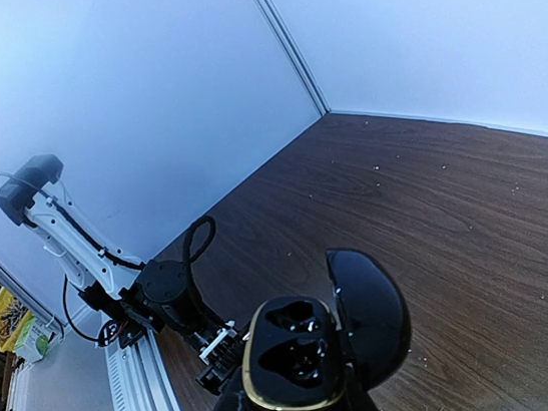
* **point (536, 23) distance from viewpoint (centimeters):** 35
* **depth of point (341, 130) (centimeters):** 83
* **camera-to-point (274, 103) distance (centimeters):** 95
